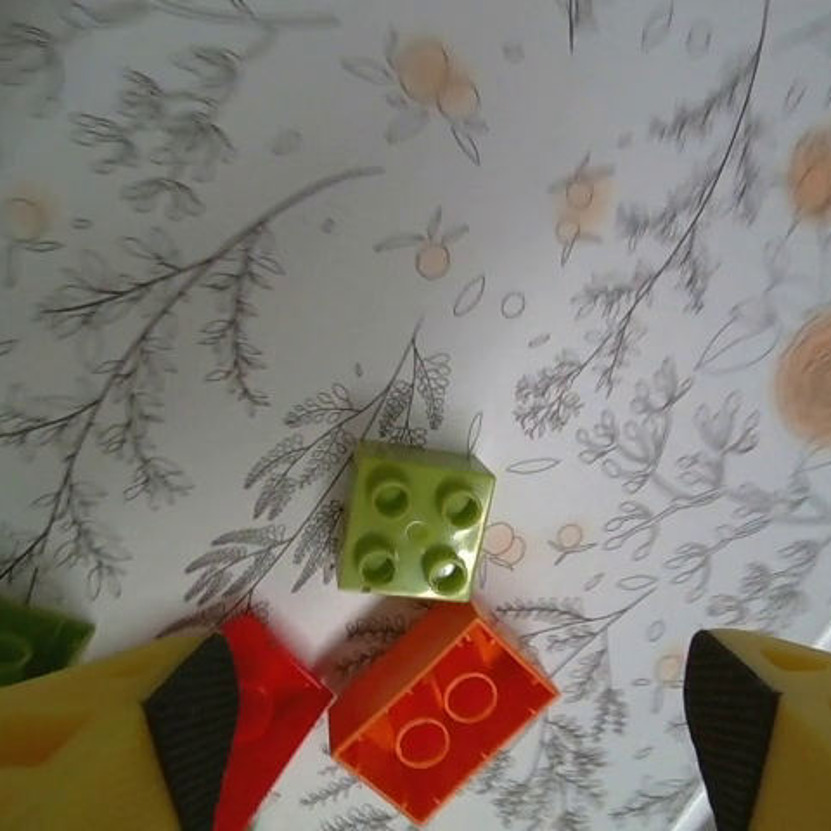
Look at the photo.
How far should the jaws open to grab the red lego @ x=444, y=700? Give it in m. Answer in JSON. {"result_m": 0.046}
Let me know the depth of the red lego @ x=444, y=700. Give it in m. Answer in JSON. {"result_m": 0.159}
